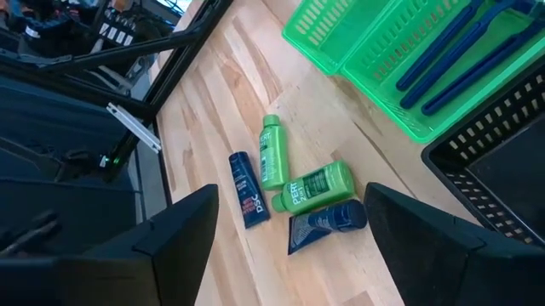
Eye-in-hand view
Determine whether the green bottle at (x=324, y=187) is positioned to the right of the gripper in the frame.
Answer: Yep.
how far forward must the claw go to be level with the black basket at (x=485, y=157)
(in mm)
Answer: 105mm.
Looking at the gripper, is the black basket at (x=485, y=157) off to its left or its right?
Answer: Right.
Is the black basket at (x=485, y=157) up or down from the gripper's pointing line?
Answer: Down.
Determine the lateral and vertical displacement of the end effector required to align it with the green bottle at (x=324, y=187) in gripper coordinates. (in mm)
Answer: 45mm right, then 79mm down.
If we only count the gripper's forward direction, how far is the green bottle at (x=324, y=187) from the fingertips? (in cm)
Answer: 15.8cm.
